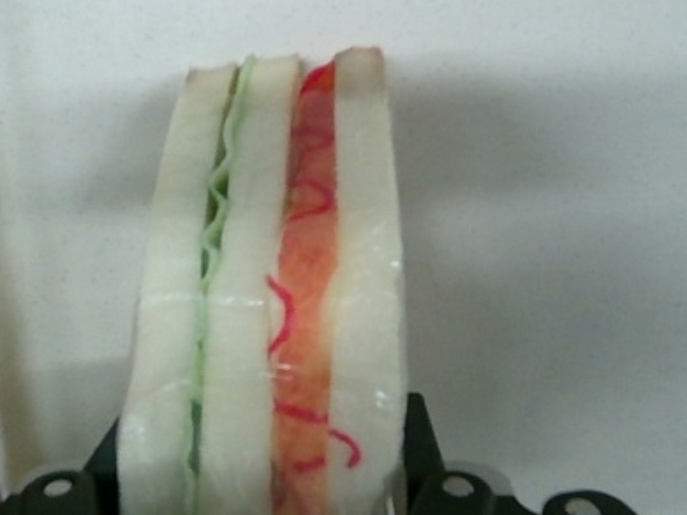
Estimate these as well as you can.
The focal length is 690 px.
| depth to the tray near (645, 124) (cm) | 17.4 |
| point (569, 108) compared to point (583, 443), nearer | point (569, 108) |
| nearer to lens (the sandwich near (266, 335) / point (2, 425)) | sandwich near (266, 335) |
